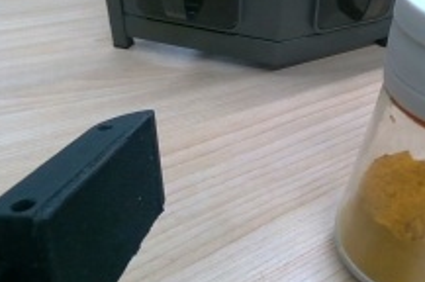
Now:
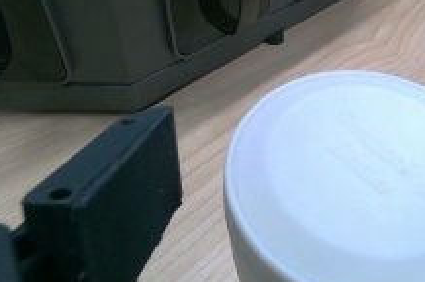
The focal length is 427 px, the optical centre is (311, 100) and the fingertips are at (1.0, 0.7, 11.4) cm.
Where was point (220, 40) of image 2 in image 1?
[348, 25]
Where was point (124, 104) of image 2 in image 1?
[268, 59]
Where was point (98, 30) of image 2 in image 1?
out of view
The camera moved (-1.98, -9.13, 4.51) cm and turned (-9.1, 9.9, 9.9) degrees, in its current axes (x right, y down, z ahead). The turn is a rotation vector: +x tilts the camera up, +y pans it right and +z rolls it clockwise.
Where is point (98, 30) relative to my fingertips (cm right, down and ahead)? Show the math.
Match in image 1: out of view, so can't triangulate
Depth by eye: about 25.8 cm
Right of the camera = (x - centre x) * depth / focal length = (98 - 311) * 25.8 / 427 = -12.9 cm
Down from the camera = (y - centre y) * depth / focal length = (30 - 100) * 25.8 / 427 = -4.2 cm
Offset = (right, down, depth) - fingertips = (-12.9, -4.2, 25.8) - (1.0, 0.7, 11.4) = (-13.9, -4.9, 14.4) cm
Between the fingers? no
